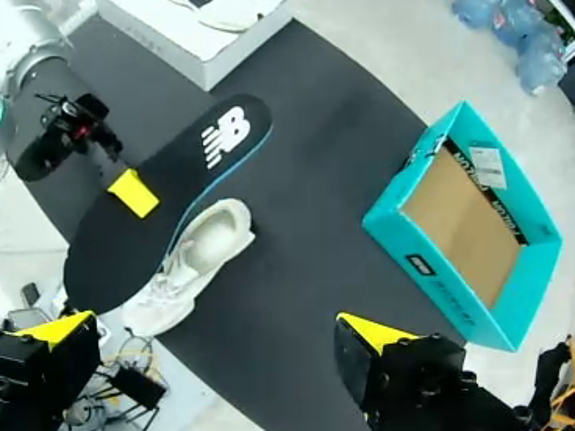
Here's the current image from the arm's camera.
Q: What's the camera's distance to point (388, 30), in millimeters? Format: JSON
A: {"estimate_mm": 1701}
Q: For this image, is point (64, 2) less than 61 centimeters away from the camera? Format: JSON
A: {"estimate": false}
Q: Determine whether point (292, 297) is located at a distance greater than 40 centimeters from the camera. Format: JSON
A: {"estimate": true}
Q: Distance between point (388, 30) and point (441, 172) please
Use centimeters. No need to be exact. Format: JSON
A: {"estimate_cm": 145}
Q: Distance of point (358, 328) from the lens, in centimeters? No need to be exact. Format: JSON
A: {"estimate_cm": 10}
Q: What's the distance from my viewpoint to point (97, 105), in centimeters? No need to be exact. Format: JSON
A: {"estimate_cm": 26}
